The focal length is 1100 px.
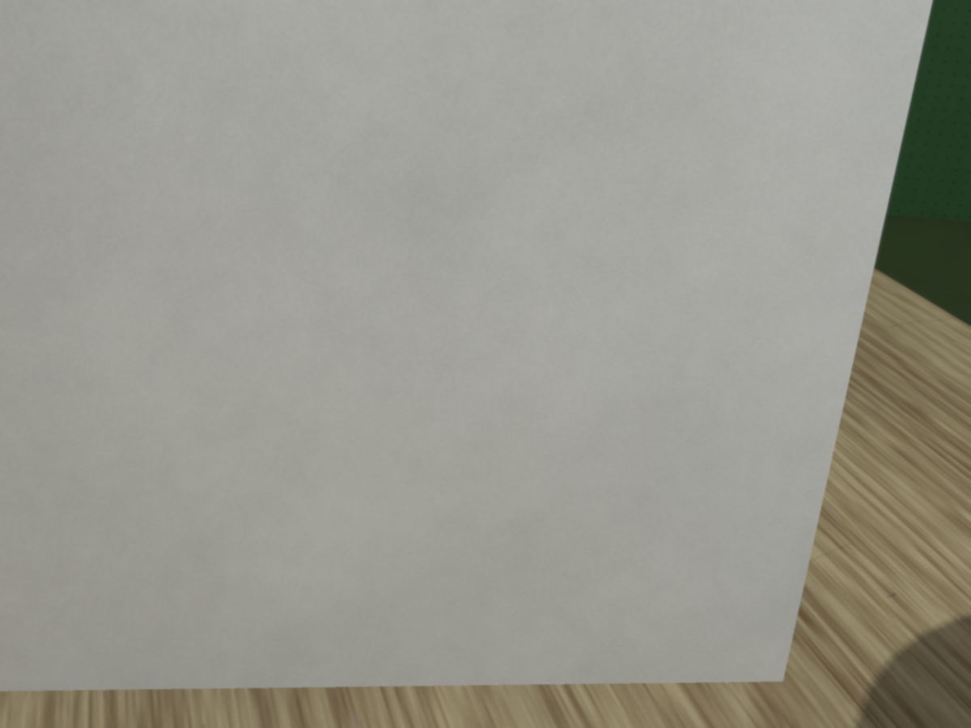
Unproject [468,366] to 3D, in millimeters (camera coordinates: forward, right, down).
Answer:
(239, -4, 0)

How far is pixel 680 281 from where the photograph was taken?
23.4 centimetres

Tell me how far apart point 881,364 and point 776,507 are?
226mm

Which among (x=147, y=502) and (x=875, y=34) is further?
(x=147, y=502)

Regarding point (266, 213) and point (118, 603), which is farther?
point (118, 603)

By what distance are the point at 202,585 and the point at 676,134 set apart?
150 mm

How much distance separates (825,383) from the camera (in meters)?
0.248

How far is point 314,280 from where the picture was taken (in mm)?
228

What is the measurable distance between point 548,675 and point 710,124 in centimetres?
14.5

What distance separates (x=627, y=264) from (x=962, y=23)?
314.1 cm

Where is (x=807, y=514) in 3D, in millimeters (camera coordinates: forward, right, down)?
(263, 77, 36)

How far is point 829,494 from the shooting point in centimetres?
36.9

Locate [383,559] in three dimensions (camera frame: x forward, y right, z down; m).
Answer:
(0.261, -0.024, 0.046)

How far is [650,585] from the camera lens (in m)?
0.270

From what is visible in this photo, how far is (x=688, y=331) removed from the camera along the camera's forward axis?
0.785 feet

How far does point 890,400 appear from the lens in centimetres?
43.3

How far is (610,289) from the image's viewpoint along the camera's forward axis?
0.766 feet

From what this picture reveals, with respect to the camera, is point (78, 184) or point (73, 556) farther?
point (73, 556)

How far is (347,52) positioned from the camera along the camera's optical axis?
20.8 centimetres

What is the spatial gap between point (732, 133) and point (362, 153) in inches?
2.91

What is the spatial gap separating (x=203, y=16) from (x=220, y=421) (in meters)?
0.086
